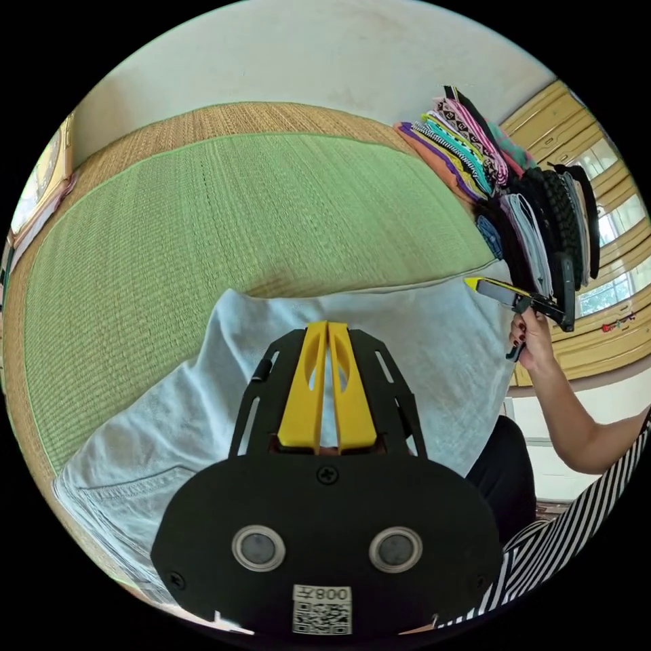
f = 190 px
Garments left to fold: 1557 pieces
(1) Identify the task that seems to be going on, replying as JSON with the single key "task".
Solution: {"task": "folding clothes"}
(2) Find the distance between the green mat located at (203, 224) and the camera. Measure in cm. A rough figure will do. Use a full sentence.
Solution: Along the camera's viewing axis, the green mat located at (203, 224) is 15cm out.
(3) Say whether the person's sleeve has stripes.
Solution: Yes, it does.
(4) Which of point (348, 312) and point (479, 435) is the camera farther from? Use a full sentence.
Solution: Of point (348, 312) and point (479, 435), the one sitting further away is point (479, 435).
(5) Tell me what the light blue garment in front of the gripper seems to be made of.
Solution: It seems to be made of denim or a similar cotton fabric.
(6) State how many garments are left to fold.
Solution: There are 1557 pieces left to fold.
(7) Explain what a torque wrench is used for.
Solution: A torque wrench is used to tighten bolts or nuts to a specific torque.
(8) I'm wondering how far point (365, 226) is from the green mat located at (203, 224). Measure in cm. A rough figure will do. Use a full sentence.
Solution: The green mat located at (203, 224) and point (365, 226) sit about 18cm from each other.
